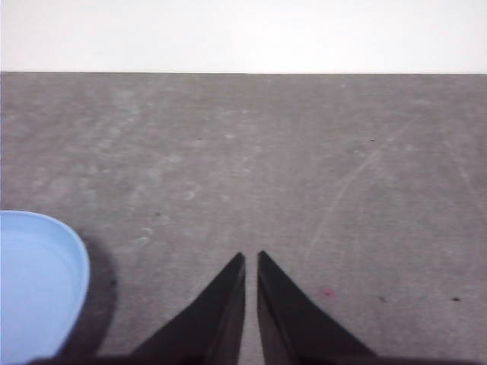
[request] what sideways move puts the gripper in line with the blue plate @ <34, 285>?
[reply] Should be 16.0 centimetres left.
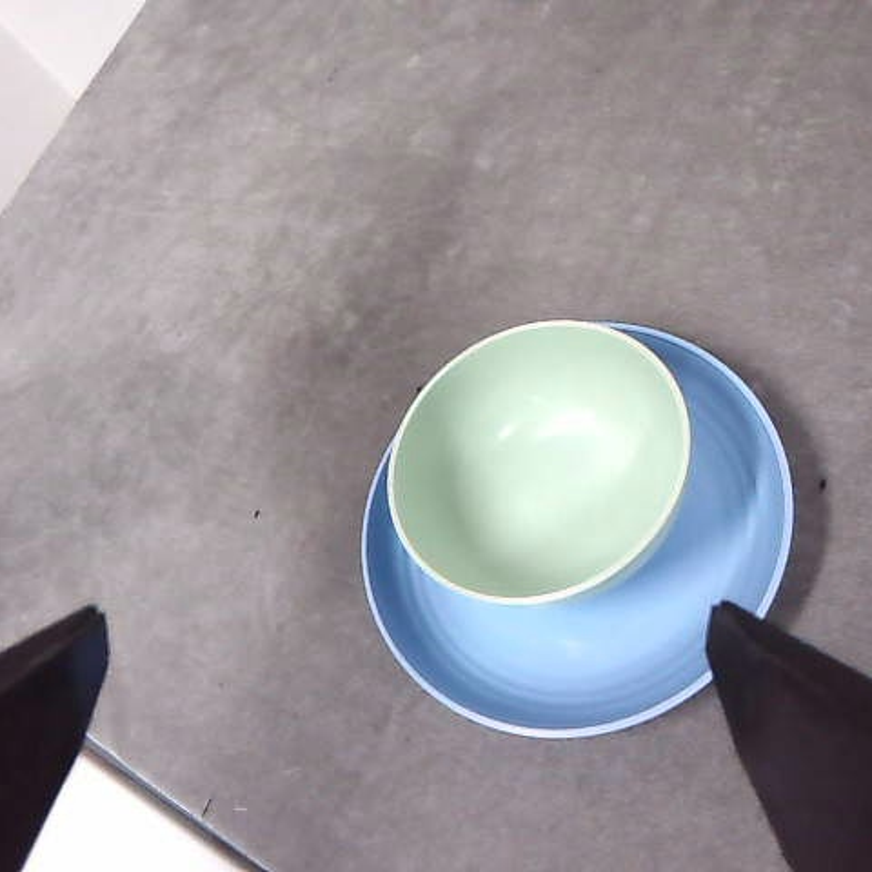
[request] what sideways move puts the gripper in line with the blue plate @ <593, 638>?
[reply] Should be 8.2 centimetres right.
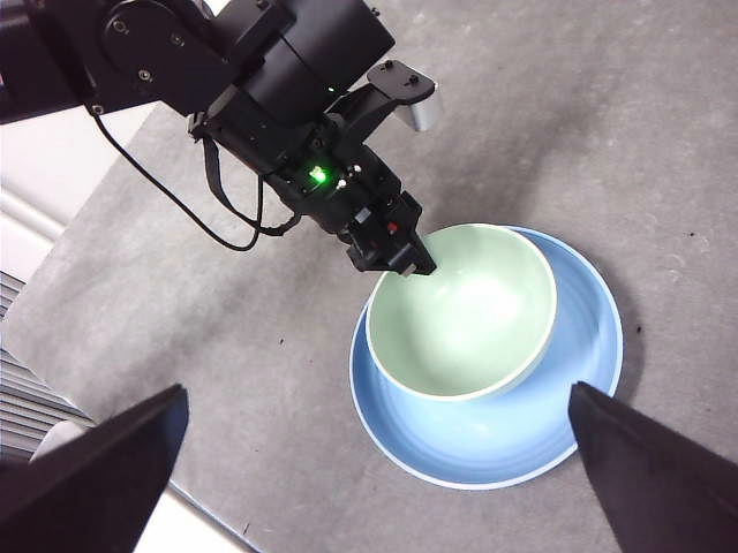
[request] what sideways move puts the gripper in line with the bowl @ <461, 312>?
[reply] Should be 6.7 centimetres right.
